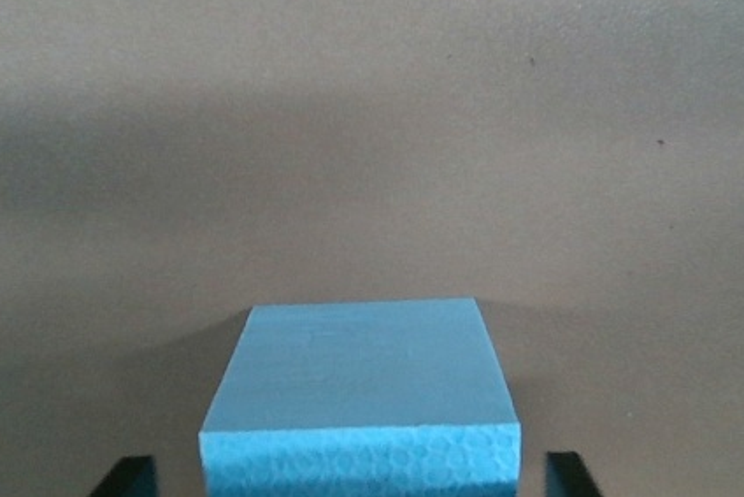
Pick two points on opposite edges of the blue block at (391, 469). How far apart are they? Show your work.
True span ~ 5.7 cm
Endpoints: (206, 469), (518, 469)
Span in the image = 518 - 206 = 312 px
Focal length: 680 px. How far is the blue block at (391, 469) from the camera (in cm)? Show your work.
Distance from the camera = focal length * true span / span in the image = 680 * 5.7 / 312 = 12.4 cm
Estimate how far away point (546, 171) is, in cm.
17.3
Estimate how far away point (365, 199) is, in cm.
17.4
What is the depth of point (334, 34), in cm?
16.2
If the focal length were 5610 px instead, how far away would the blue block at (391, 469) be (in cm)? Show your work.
Distance from the camera = focal length * true span / span in the image = 5610 * 5.7 / 312 = 102.5 cm
